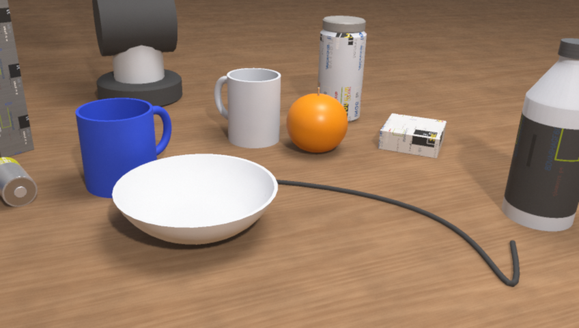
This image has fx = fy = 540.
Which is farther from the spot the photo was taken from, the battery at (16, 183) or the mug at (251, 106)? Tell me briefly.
The mug, by depth.
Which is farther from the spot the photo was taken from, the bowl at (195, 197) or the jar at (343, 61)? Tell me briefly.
The jar, by depth.
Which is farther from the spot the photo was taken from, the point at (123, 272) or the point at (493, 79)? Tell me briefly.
The point at (493, 79), by depth.
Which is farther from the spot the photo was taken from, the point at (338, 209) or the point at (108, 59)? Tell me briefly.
The point at (108, 59), by depth.
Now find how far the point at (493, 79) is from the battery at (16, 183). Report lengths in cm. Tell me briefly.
Roughly 87.7 centimetres in a straight line.
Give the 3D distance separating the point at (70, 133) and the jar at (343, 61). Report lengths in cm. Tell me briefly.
approx 39.0 centimetres
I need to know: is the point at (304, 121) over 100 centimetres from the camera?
Nope.
